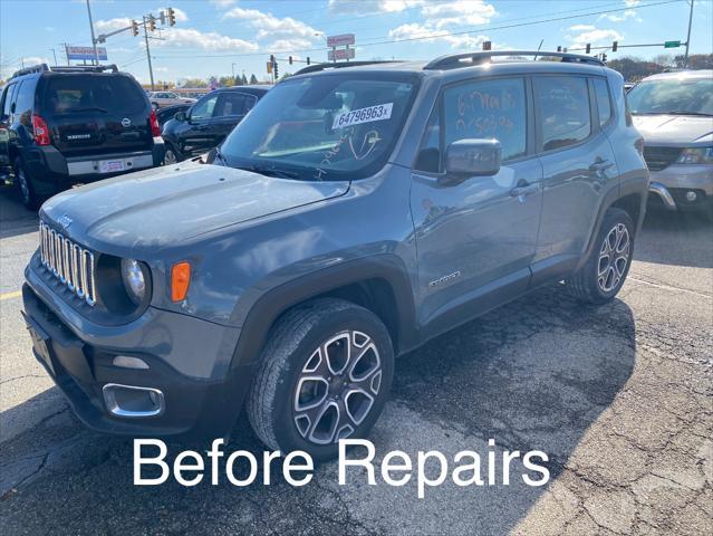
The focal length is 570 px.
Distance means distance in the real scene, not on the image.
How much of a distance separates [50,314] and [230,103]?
7.72 meters

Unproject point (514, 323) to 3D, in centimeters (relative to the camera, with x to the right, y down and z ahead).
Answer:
(120, 42, 432)

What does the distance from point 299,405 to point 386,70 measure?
6.44 ft

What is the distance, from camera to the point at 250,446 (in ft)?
9.40

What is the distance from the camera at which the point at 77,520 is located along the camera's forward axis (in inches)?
93.7

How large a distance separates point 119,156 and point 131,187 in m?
5.45

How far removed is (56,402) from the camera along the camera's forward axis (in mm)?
3273

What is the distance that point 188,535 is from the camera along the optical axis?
2309mm

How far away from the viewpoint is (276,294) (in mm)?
2314

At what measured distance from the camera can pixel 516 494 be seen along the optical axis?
2.56 meters

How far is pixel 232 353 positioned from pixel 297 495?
761 mm

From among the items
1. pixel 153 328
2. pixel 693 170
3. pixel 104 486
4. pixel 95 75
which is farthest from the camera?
pixel 95 75

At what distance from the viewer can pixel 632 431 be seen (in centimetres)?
300

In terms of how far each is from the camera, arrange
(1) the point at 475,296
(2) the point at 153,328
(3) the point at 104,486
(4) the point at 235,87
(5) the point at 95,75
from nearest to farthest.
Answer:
(2) the point at 153,328, (3) the point at 104,486, (1) the point at 475,296, (5) the point at 95,75, (4) the point at 235,87

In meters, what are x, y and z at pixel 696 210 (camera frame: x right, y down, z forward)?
(4.00, -0.67, 6.71)

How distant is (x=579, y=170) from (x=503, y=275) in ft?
3.33

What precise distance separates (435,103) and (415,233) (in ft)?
2.46

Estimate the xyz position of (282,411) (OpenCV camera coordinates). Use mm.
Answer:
(-316, 616, 2453)

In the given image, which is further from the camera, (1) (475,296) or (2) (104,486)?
(1) (475,296)

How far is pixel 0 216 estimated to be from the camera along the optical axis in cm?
836

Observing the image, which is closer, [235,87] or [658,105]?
[658,105]

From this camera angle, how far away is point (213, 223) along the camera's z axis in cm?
234

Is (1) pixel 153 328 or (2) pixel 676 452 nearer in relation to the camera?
(1) pixel 153 328
